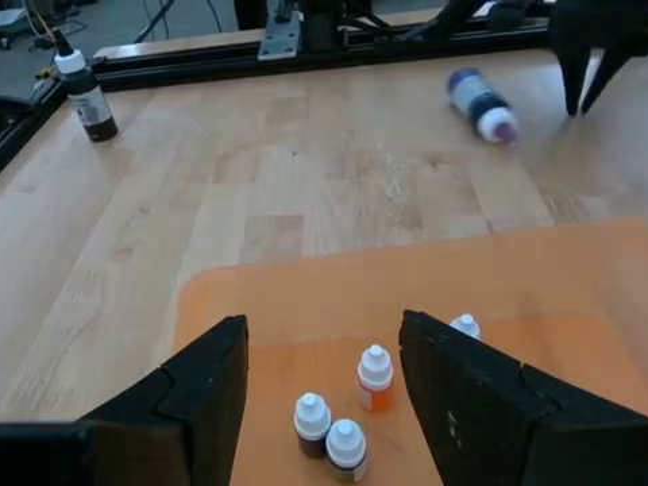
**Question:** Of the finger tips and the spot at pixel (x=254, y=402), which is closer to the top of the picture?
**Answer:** The finger tips are nearer the top of the picture than the spot at pixel (x=254, y=402).

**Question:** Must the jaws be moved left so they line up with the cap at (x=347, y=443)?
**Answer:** no

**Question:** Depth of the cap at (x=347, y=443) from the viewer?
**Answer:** 0.193 metres.

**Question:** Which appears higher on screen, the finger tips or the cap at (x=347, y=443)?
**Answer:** The finger tips are higher in the frame.

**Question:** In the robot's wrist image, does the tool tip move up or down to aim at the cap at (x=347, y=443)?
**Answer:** I'd say down.

